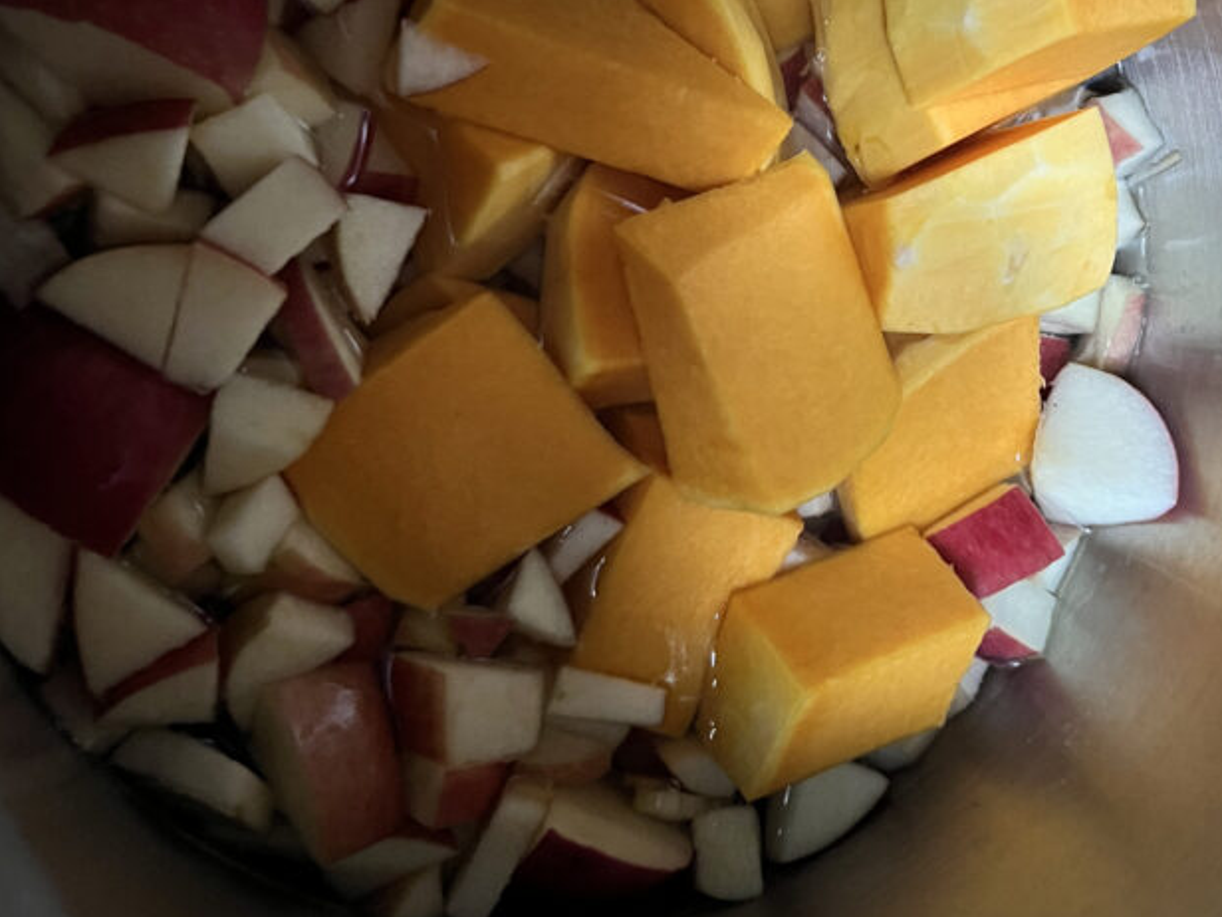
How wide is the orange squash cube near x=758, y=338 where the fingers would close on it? 43 millimetres
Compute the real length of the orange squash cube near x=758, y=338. 62 millimetres
